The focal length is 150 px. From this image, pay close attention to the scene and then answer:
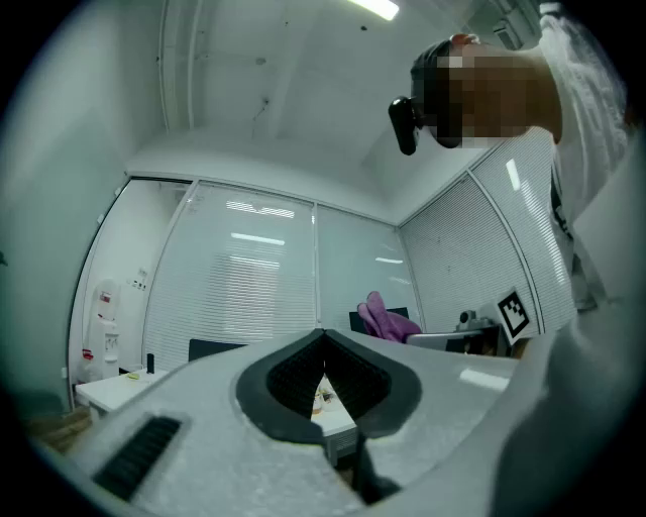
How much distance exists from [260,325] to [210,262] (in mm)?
605

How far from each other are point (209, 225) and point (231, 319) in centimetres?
79.0

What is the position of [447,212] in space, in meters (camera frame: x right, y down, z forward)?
(1.378, -0.500, 1.381)

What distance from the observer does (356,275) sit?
1.46 metres

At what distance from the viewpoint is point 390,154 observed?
216.9 cm

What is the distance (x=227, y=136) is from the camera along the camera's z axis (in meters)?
1.55

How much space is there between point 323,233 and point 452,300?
1530 mm

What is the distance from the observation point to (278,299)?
108.7cm

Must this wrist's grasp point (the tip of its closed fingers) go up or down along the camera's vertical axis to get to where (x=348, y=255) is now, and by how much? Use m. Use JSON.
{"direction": "up", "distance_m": 0.069}

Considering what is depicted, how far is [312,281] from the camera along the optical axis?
1.26 meters

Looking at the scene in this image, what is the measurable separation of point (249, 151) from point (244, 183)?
2.109 ft

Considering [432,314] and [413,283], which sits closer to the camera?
[432,314]

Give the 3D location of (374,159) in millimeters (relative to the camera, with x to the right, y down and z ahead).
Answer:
(969, -1856, 2496)

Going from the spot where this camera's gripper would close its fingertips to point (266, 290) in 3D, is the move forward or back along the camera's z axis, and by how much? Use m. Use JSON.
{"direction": "forward", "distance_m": 0.973}

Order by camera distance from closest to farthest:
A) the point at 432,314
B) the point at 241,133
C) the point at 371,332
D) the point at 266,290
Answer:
the point at 371,332 < the point at 266,290 < the point at 432,314 < the point at 241,133

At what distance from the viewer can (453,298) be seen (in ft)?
4.17

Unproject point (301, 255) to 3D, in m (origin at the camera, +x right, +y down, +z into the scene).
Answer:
(-0.194, -0.013, 1.319)

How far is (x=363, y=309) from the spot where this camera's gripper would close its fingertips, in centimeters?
11.1

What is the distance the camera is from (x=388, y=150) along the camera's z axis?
218.8 centimetres

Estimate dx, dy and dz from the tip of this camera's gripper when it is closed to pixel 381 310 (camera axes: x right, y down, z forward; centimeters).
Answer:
(6.8, 1.7, 7.8)

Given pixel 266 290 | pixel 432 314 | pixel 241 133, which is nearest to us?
pixel 266 290

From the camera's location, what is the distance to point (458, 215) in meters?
1.26

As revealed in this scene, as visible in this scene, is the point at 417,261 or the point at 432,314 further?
the point at 417,261

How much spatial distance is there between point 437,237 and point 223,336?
221.2 cm

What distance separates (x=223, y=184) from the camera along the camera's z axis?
1270 mm

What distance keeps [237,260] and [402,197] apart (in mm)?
2256

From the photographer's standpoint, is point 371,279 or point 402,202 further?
point 402,202
